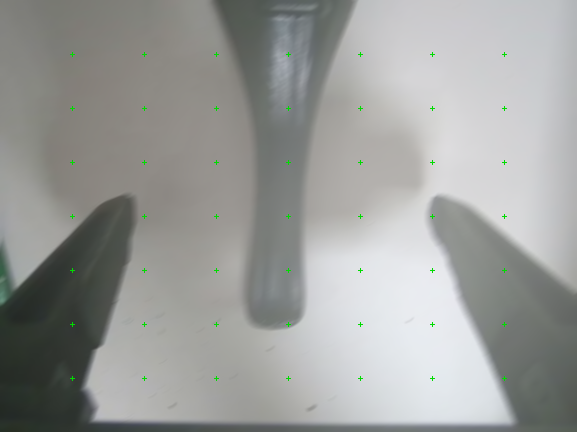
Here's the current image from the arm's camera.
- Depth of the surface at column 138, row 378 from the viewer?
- 15.4 centimeters.
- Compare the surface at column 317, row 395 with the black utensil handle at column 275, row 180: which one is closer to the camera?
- The black utensil handle at column 275, row 180.
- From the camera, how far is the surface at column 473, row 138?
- 13.9 centimeters.
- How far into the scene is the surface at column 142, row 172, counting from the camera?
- 12.8 centimeters.
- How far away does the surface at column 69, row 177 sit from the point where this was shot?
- 12.6 centimeters.
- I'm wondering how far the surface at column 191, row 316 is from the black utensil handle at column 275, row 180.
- 6.6 centimeters.
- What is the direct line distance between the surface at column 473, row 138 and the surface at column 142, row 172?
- 11.3 centimeters.
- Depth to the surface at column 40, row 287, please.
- 7.7 centimeters.
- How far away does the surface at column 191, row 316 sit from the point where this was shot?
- 14.8 centimeters.
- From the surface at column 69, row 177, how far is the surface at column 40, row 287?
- 6.1 centimeters.
